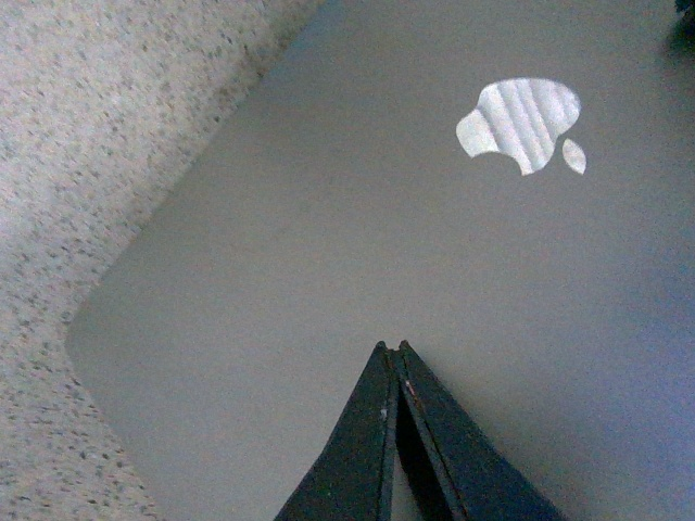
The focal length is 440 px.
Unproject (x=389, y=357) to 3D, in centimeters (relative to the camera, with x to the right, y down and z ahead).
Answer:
(0.9, 1.9, 9.0)

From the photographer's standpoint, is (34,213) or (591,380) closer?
(591,380)

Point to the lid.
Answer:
(327, 240)

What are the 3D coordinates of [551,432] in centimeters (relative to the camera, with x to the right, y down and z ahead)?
(4.3, 3.5, 9.1)

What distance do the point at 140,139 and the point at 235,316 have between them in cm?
9.8

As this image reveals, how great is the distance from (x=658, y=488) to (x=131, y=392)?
15.7 cm

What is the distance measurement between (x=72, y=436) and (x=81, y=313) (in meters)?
0.047

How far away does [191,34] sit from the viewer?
0.193m

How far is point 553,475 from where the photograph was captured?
0.289ft

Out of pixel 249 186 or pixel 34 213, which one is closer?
pixel 249 186

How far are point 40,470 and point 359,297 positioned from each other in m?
0.145

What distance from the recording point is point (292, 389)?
0.416 feet

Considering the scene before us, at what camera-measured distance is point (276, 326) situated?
0.442 feet

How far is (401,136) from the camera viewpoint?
143mm

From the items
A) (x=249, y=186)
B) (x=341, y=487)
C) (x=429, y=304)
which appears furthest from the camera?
(x=249, y=186)

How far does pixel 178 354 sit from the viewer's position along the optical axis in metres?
0.152

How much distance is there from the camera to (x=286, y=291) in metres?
0.137

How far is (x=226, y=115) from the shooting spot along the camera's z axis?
0.600 feet
